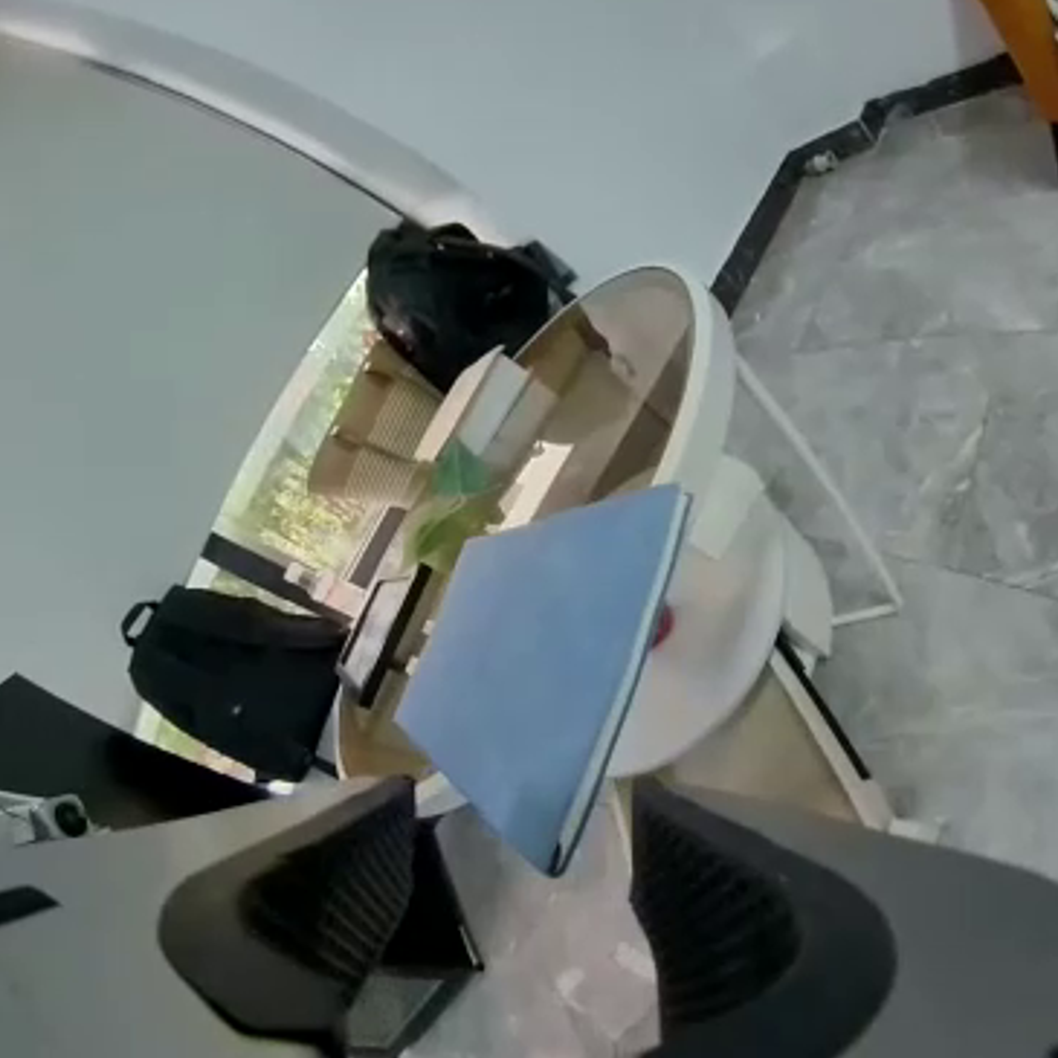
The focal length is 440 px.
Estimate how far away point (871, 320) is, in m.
0.640
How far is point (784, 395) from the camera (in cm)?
76.7
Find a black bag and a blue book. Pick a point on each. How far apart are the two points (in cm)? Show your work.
Black bag: at (233, 671), depth ≈ 82.0 cm
Blue book: at (517, 700), depth ≈ 16.1 cm
Offset in the image plane ≈ 61.6 cm
Depth offset = 82.0 - 16.1 = 65.9 cm
Straight-line distance = √(offset in the image plane² + depth offset²) = √(61.6² + 65.9²) = 90.2 cm
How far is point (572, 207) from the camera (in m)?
0.821
